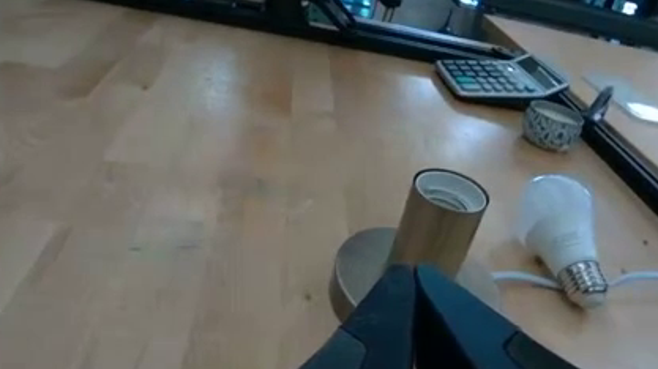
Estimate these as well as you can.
Under the convention that brightness falls off with distance from the lens in a depth image, which object shows up more brightly, the calculator or the lightbulb? The lightbulb
Moving at the same steady speed straight from the camera, which could the gripper reach last, the lightbulb or the calculator? The calculator
If the photo were rotated 90 degrees clockwise, which would be further left: the calculator or the lightbulb? The lightbulb
In a right-to-left scan of the image, is the calculator met before or after the midpoint? Before
